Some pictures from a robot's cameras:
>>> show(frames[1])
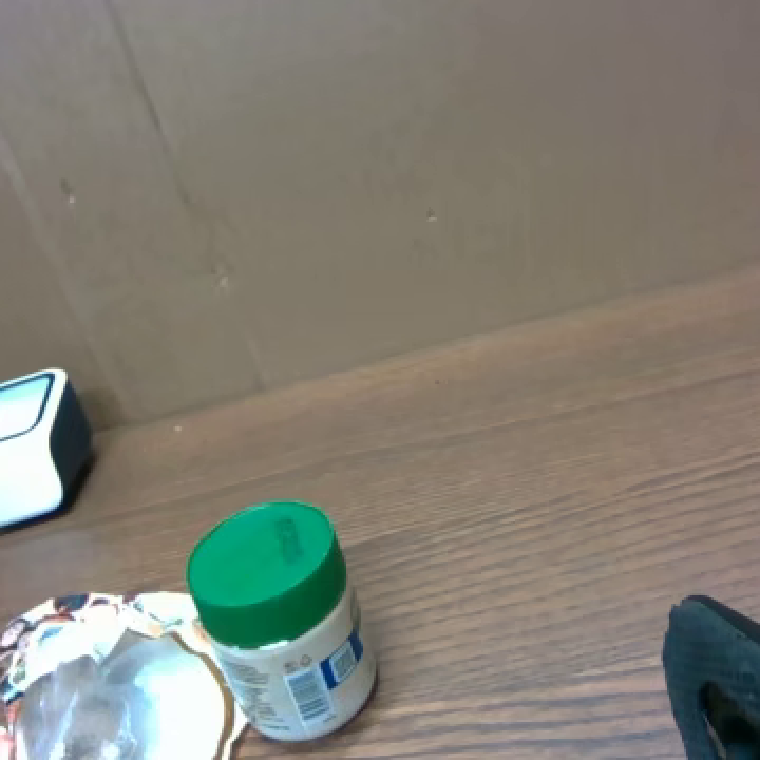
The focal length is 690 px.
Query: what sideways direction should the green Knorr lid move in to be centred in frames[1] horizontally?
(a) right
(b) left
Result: (a) right
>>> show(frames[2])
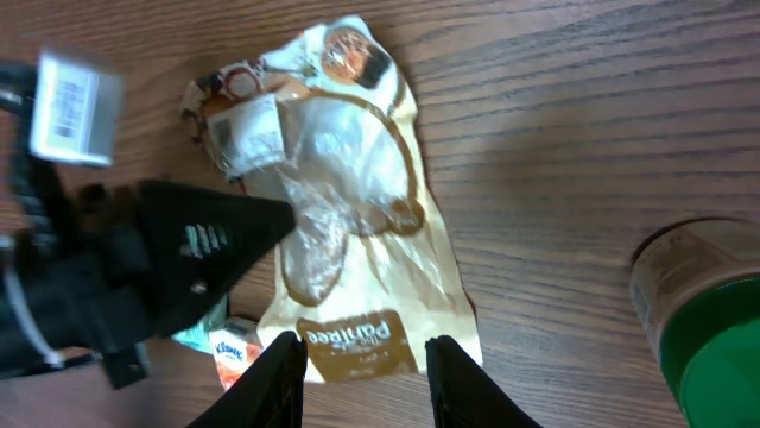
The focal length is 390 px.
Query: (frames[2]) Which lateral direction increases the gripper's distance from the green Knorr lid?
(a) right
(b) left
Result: (b) left
